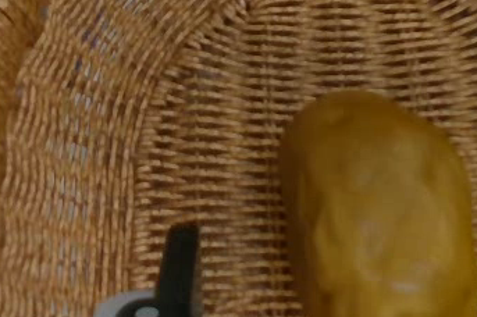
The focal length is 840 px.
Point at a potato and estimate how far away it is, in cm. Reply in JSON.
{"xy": [380, 227], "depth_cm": 26.1}
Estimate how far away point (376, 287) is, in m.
0.255
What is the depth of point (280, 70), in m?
0.341
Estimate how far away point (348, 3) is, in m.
0.348
